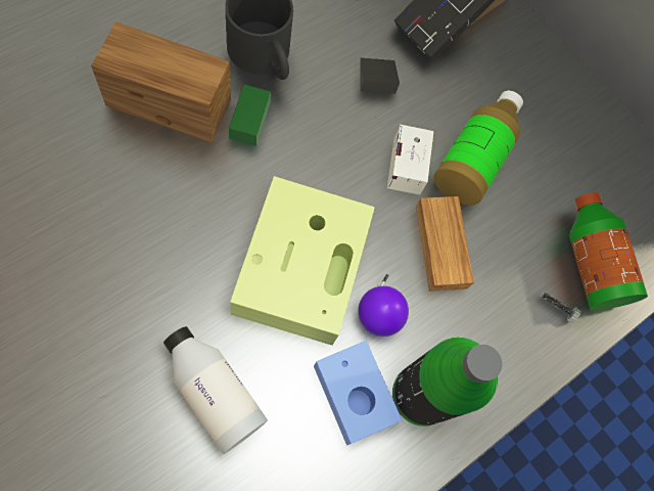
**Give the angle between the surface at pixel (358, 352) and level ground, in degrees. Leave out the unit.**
0

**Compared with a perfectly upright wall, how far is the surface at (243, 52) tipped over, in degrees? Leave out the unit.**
0

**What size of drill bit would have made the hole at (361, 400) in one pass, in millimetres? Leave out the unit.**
30

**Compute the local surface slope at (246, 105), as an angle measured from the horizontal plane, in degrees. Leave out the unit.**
0

